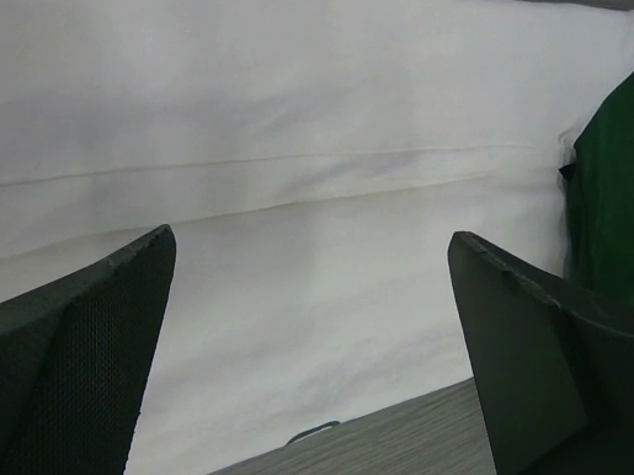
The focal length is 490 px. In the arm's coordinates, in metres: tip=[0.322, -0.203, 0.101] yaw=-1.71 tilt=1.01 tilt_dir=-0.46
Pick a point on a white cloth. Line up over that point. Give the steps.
White cloth: pixel (314, 129)
Spot straight below the gripper: (235, 230)
Gap right in the picture ≈ 0.040 m
Gap up in the picture ≈ 0.049 m
Picture right, in the arm's axes = (cos(yaw), sin(yaw)) = (cos(-1.71), sin(-1.71)) = (-0.139, -0.990)
Picture up, in the arm's axes = (-sin(yaw), cos(yaw)) = (0.990, -0.139)
Move = gap right × picture right + gap up × picture up = 0.040 × (-0.139, -0.990) + 0.049 × (0.990, -0.139) = (0.043, -0.046) m
New position = tip + move = (0.322, -0.203) + (0.043, -0.046) = (0.365, -0.249) m
Length of the move = √(0.043² + (-0.046)²) = 0.063 m
Lined up to begin with (within 0.02 m)? 0.063 ≥ 0.02, so no
